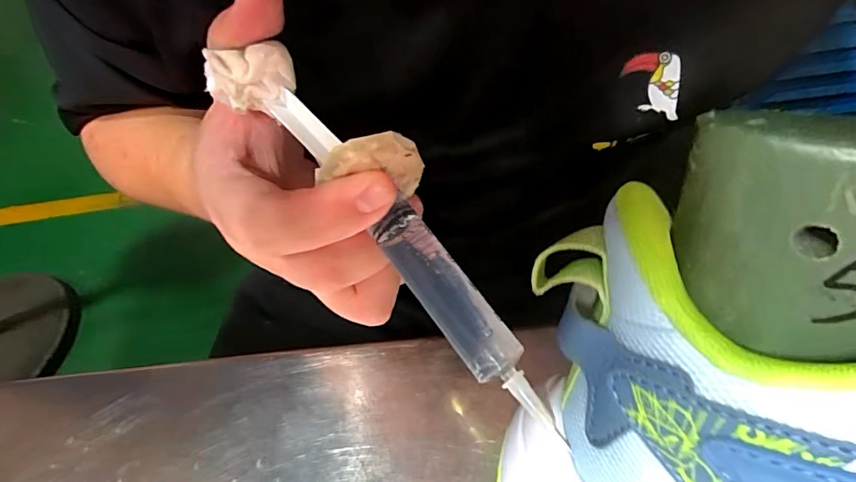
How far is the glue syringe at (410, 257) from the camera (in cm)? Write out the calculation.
Opposite edges: (203, 53), (568, 446)
Actual span: about 16.7 cm
Span in pixels = sqrt((568 - 203)^2 + (446 - 53)^2) = 536 px
Focal length: about 480 px
Depth = focal length * actual span / span in pixels = 480 * 16.7 / 536 = 15.0 cm
